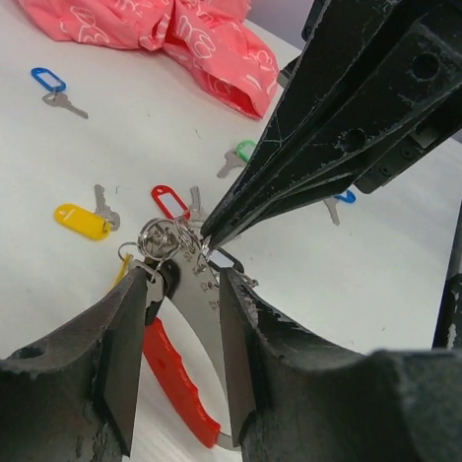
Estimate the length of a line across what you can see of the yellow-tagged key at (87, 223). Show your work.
Actual size ~ 4.9 cm
Opposite edges: (56, 208), (108, 234)
Size in pixels = sqrt((108 - 56)**2 + (234 - 208)**2) = 58 px
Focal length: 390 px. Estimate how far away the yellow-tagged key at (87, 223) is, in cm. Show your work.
Depth = focal length * actual size / size in pixels = 390 * 4.9 / 58 = 32.9 cm
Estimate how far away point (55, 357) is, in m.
0.07
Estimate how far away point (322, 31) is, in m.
0.13
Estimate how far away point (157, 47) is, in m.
0.50
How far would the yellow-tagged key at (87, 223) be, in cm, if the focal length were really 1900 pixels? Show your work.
Depth = focal length * actual size / size in pixels = 1900 * 4.9 / 58 = 160.5 cm
